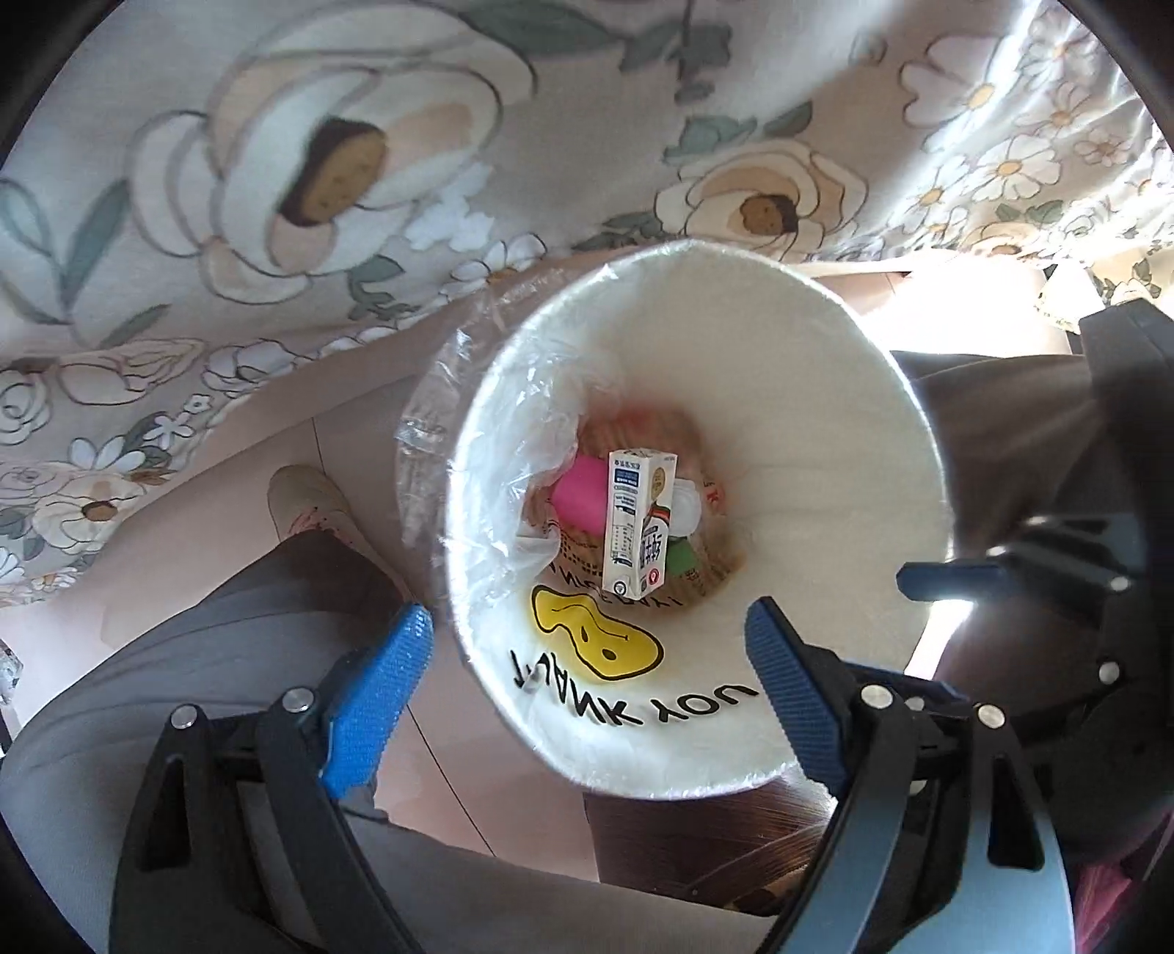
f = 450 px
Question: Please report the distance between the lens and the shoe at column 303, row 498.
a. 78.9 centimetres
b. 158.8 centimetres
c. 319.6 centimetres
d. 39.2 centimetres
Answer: d

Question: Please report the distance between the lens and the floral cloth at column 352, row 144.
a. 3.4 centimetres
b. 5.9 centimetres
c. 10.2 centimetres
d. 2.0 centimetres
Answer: b

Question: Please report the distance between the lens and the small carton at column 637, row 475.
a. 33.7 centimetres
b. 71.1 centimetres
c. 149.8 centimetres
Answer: a

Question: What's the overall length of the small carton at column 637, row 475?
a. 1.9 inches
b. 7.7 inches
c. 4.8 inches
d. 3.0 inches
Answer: c

